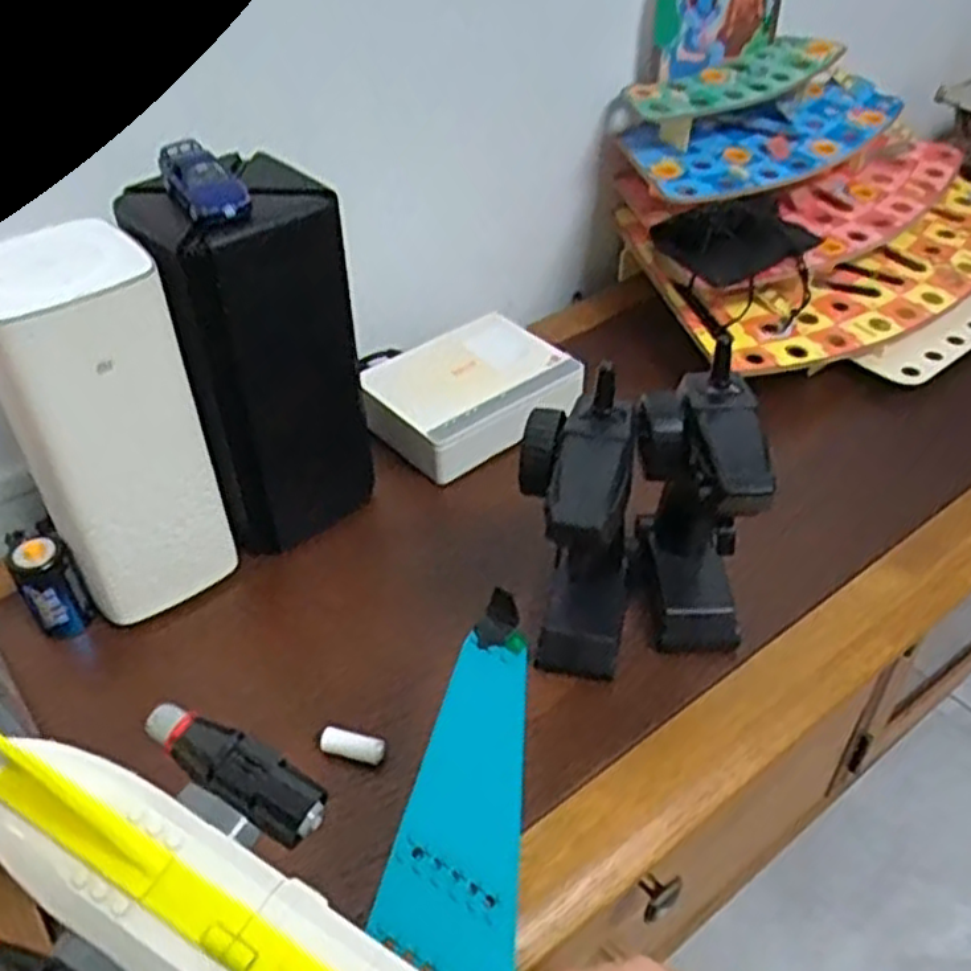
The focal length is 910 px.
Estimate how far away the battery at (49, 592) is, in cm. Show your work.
Edges: (22, 531), (70, 638)
True size ≈ 6.9 cm
Apparent size = √((70 - 22)² + (638 - 531)²) = 117 px
Depth = focal length · true size / apparent size = 910 · 6.9 / 117 = 53.7 cm
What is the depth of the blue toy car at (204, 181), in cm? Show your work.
Edges: (169, 143), (234, 221)
True size ≈ 5.2 cm
Apparent size = √((234 - 169)² + (221 - 143)²) = 102 px
Depth = focal length · true size / apparent size = 910 · 5.2 / 102 = 46.4 cm
